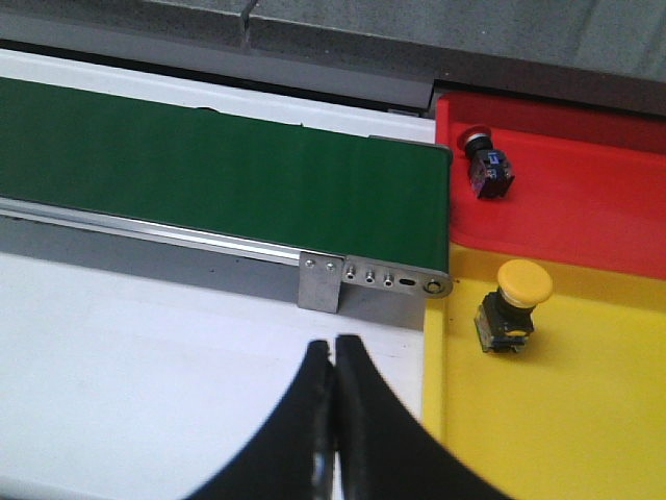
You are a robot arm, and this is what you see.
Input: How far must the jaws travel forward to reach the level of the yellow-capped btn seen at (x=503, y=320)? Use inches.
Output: 9.3
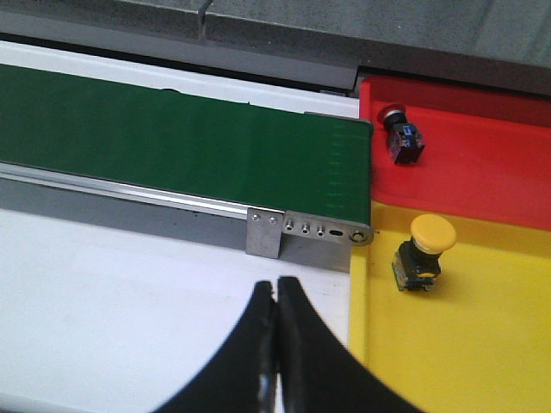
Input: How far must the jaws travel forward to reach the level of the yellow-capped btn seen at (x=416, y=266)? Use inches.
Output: 9.3
